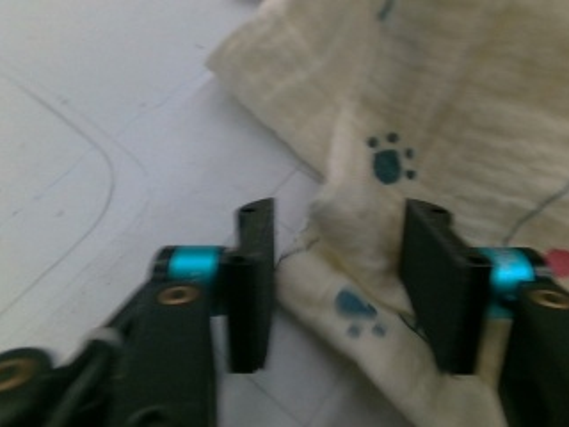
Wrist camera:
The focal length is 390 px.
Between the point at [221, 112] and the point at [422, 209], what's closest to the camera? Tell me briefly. The point at [422, 209] is nearer.
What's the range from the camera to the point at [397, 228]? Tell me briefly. It's 9.6 centimetres away.
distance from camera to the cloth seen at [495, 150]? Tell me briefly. I'd say 9.1 centimetres.
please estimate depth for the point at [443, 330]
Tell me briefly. Somewhere near 7.2 centimetres.
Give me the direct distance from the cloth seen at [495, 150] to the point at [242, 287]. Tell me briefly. Straight line: 6.8 centimetres.
